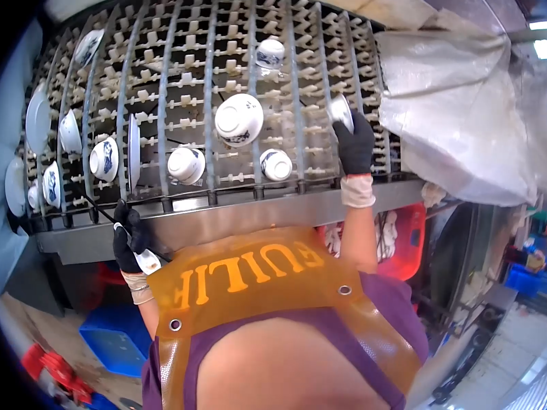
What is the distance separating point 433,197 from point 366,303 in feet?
2.097

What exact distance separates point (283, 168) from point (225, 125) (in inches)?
6.11

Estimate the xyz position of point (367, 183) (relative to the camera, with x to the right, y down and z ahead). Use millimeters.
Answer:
(169, -38, 354)

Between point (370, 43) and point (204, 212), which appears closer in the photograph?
point (204, 212)

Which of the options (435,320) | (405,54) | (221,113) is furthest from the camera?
(435,320)

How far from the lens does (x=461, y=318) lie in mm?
1100

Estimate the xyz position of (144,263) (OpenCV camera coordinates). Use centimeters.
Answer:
(-25.2, 11.0, 33.9)

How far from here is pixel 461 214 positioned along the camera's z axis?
1.145 metres

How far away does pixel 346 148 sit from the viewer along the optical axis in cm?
36.3

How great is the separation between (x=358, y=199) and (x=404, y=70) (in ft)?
1.755

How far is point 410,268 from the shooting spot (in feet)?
2.600

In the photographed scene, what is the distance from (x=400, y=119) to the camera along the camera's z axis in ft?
1.643

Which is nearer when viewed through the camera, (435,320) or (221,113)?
(221,113)

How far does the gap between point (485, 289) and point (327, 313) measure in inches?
91.94

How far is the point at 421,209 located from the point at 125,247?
1004 millimetres

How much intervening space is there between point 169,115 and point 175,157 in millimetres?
453

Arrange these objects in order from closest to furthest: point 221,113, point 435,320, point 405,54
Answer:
1. point 221,113
2. point 405,54
3. point 435,320

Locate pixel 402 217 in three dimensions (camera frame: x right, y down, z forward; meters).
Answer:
(0.619, 0.062, 0.879)

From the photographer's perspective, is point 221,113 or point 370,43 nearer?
point 221,113

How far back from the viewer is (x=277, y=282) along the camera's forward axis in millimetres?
219

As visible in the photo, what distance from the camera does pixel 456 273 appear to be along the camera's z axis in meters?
1.185

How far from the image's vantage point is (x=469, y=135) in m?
0.457

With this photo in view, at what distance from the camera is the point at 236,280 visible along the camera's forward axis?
0.223 meters
